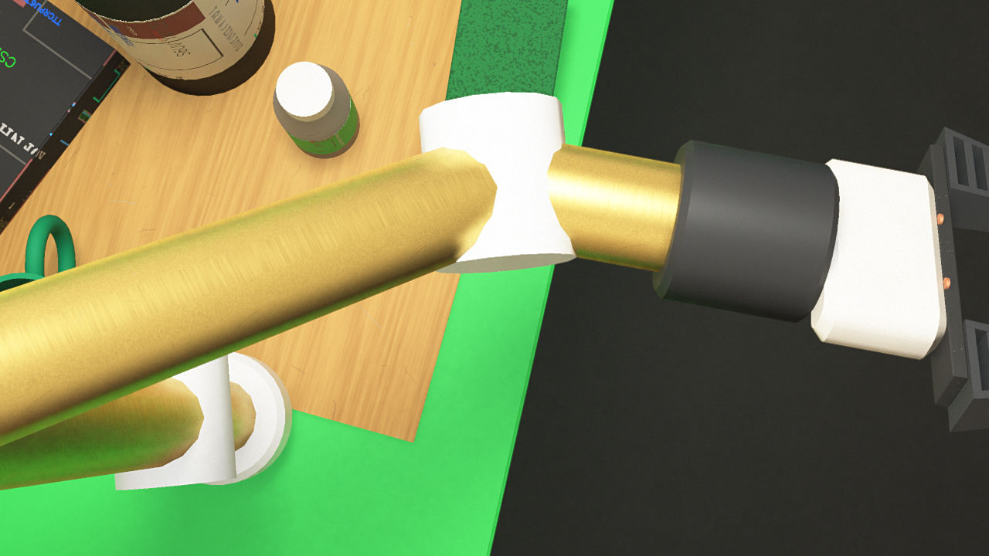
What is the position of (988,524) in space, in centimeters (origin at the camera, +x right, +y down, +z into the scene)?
(57.7, 28.8, 154.7)

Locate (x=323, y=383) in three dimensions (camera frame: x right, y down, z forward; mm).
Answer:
(-102, 63, 787)

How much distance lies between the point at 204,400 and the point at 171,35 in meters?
0.19

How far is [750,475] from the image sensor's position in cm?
155.2

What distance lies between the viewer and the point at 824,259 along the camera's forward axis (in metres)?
0.50

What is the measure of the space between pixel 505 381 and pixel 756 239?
312 millimetres

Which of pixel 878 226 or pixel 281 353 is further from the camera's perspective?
pixel 281 353

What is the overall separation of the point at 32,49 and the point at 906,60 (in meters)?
1.14

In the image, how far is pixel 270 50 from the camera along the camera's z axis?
2.644ft

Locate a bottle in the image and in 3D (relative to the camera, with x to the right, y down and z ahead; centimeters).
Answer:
(316, 110), at (-9.6, -9.0, 71.3)

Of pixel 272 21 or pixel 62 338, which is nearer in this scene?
pixel 62 338

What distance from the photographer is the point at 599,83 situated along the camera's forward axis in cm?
159.9

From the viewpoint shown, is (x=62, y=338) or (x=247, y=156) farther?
(x=247, y=156)

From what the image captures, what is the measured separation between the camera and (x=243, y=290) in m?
0.43

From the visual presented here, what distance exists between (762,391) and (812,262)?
1087 millimetres

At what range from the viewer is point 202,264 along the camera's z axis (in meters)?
0.43

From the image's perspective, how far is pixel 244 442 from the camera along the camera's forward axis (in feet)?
2.44

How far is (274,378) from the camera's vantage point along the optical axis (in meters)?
0.76
